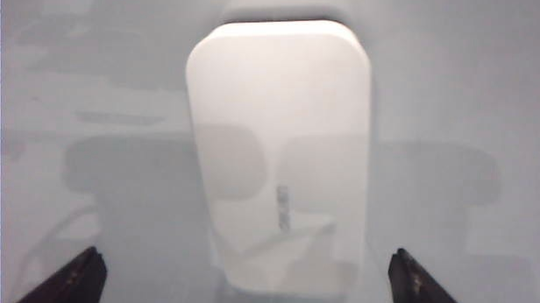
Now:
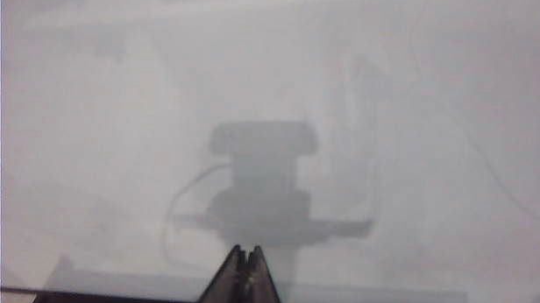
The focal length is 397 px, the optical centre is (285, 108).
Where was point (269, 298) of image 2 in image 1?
on the gripper
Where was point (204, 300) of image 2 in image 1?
on the gripper
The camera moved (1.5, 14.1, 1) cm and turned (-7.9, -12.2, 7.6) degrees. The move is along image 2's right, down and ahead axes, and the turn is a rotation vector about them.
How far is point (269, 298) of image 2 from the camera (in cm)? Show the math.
Match in image 1: it moves with the camera, so can't triangulate
Depth by eye ≈ 8.0 cm
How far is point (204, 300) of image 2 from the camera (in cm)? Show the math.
Match in image 1: it moves with the camera, so can't triangulate
Depth by eye ≈ 7.8 cm
